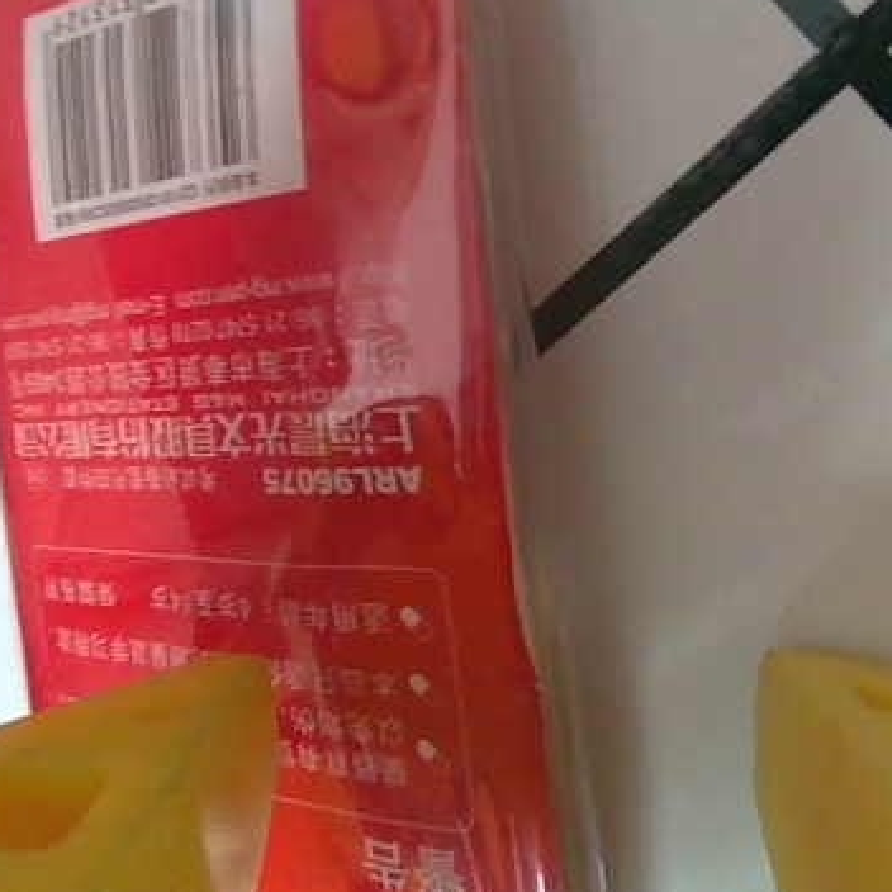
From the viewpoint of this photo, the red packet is 101 mm away.
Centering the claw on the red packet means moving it 25 mm to the left and 26 mm up.
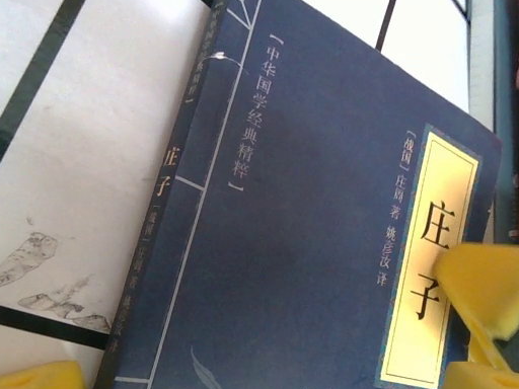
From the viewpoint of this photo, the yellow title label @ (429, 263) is 147 mm away.
